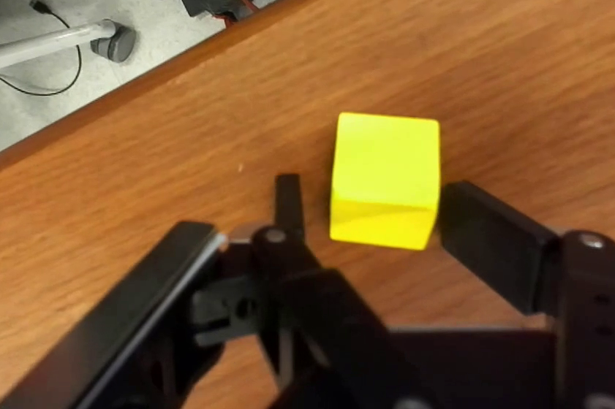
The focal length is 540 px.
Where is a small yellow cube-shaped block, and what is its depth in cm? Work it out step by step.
Pixel: (385, 172)
Edge pixels: (380, 245), (391, 116)
Size in pixels = √((391 - 380)² + (245 - 116)²) = 129 px
Real size ≈ 3.9 cm
Depth = focal length · real size / size in pixels = 540 · 3.9 / 129 = 16.3 cm
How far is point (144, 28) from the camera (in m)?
0.929
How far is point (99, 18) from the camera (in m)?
0.939
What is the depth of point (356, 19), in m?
0.158
